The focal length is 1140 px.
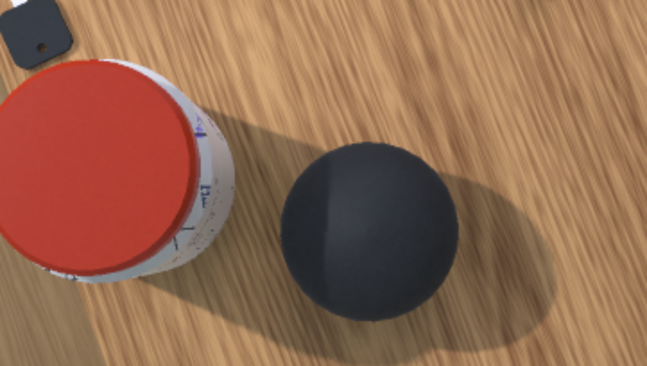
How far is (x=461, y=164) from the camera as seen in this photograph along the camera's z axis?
0.470 metres

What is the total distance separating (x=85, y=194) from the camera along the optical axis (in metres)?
0.359

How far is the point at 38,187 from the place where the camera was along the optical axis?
1.180ft

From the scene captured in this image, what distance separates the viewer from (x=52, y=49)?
18.52 inches

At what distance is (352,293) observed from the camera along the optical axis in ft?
1.344

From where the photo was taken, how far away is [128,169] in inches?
14.15
